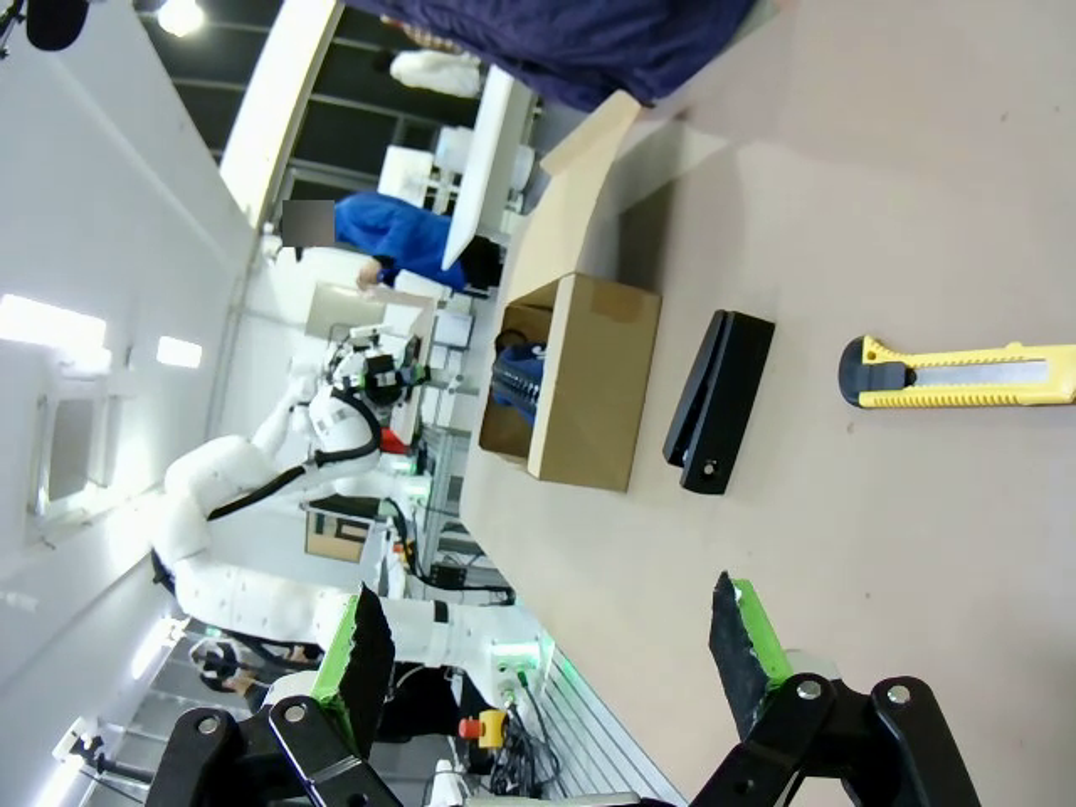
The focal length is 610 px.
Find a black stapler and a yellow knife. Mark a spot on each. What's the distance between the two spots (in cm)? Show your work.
Black stapler: at (722, 402), depth ≈ 38.8 cm
Yellow knife: at (959, 375), depth ≈ 22.9 cm
Offset in the image plane ≈ 7.0 cm
Depth offset = 38.8 - 22.9 = 15.9 cm
Total distance = sqrt(offset in the image plane^2 + depth offset^2) = sqrt(7.0^2 + 15.9^2) = 17.4 cm
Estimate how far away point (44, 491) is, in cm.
219.9
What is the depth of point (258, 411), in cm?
578.9
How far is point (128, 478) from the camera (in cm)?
342.5
